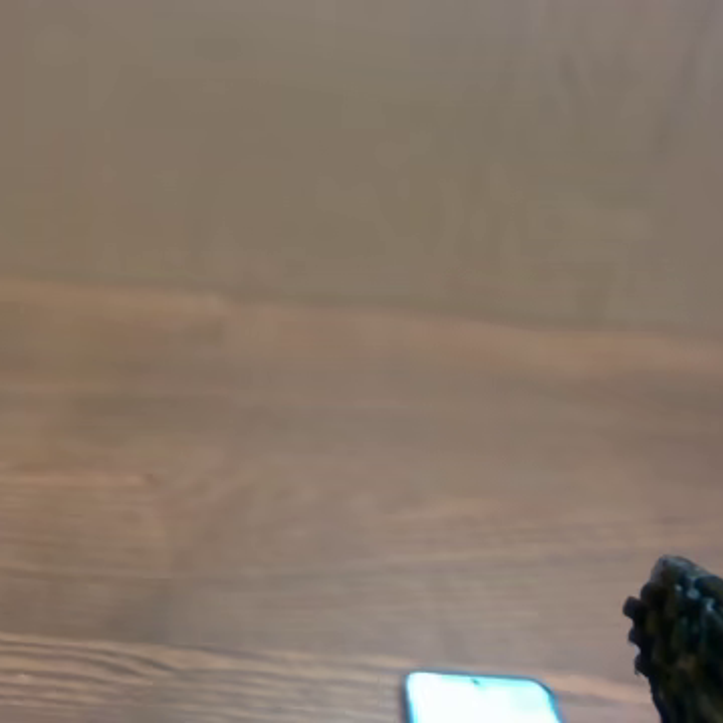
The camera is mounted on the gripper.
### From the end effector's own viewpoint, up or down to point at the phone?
down

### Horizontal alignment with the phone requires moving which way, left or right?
right

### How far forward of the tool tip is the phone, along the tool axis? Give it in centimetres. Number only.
16

